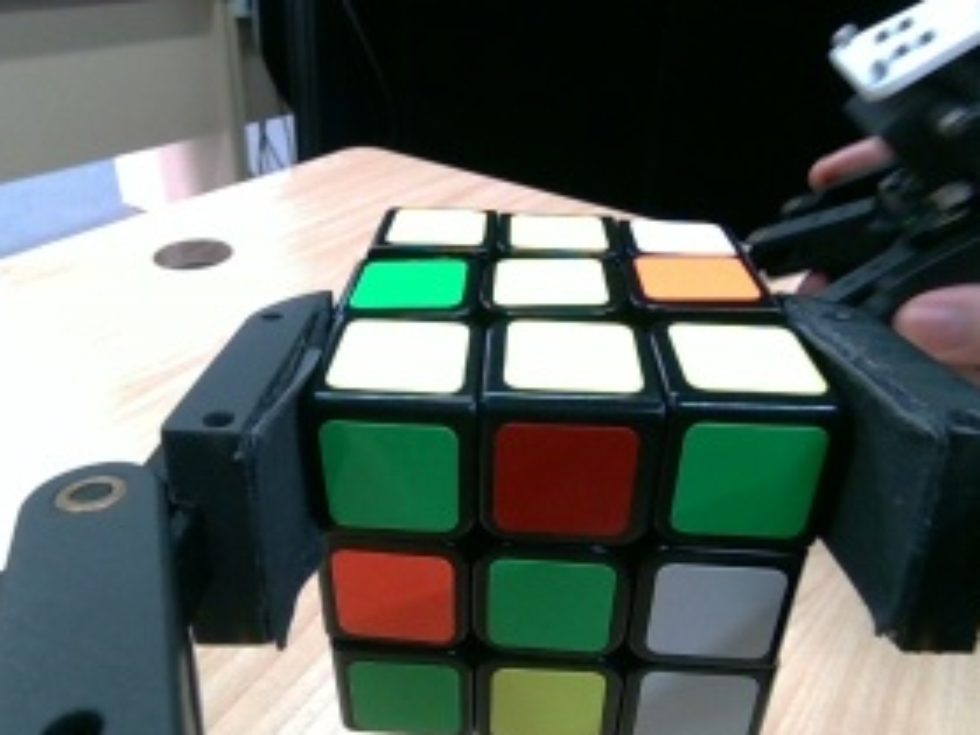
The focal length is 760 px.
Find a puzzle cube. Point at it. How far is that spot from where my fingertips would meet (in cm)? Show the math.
Where the fingertips would meet: pixel (542, 348), depth ≈ 11.2 cm
Puzzle cube: pixel (558, 477), depth ≈ 8.3 cm
Forward = object depth - fingertip depth = 8.3 - 11.2 = -2.9 cm
Right of the fingertips ≈ -0.1 cm
Down from the fingertips ≈ 1.4 cm
Straight-line distance = sqrt(forward^2 + right^2 + down^2) = sqrt((-2.9)^2 + (-0.1)^2 + 1.4^2) = 3.2 cm
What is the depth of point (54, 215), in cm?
187.7
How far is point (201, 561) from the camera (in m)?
0.073
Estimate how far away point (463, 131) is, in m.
1.414
